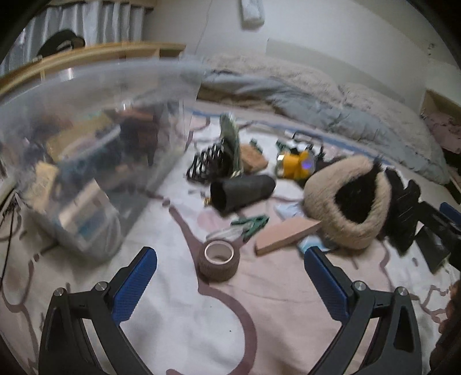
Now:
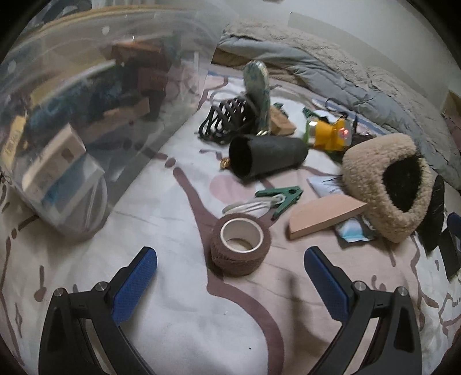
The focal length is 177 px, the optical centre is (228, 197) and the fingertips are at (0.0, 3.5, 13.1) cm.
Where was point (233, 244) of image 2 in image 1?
[214, 259]
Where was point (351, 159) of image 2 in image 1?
[309, 186]
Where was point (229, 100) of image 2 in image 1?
[209, 148]
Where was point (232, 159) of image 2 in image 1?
[212, 197]
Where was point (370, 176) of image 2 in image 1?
[323, 199]
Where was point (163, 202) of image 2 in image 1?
[163, 233]
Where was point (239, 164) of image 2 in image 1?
[217, 202]
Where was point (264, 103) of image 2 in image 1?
[235, 150]
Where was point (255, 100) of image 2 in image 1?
[230, 144]
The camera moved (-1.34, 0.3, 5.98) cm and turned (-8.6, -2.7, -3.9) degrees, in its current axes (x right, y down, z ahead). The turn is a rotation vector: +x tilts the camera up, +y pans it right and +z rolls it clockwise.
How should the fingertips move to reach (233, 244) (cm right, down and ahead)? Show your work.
Same point in image 1: (214, 259)
Lens distortion: too large to triangulate
Depth by eye ≈ 13.8 cm
Right of the camera = (x − centre x) × depth ÷ focal length = (233 − 228) × 13.8 ÷ 177 = 0.4 cm
Down from the camera = (y − centre y) × depth ÷ focal length = (244 − 197) × 13.8 ÷ 177 = 3.7 cm
Offset = (right, down, depth) − fingertips = (0.4, 3.7, 13.8) − (0.0, 3.5, 13.1) = (0.4, 0.2, 0.7) cm
Between the fingers? maybe
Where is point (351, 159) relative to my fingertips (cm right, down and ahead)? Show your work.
Same point in image 1: (309, 186)
Lens distortion: too large to triangulate
Depth by eye ≈ 16.6 cm
Right of the camera ≈ 14.2 cm
Down from the camera ≈ -4.4 cm
Offset = (right, down, depth) − fingertips = (14.2, -4.4, 16.6) − (0.0, 3.5, 13.1) = (14.2, -7.9, 3.5) cm
Between the fingers? no
